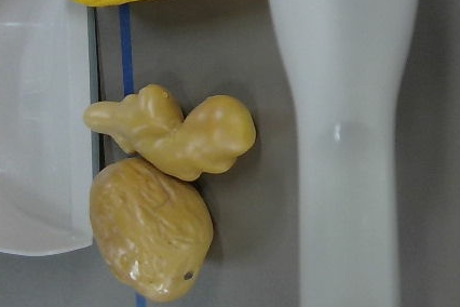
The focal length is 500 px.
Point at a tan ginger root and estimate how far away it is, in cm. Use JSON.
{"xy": [146, 123], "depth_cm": 30.0}
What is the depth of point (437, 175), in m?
0.237
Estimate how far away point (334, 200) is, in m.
0.127
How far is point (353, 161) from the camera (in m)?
0.129
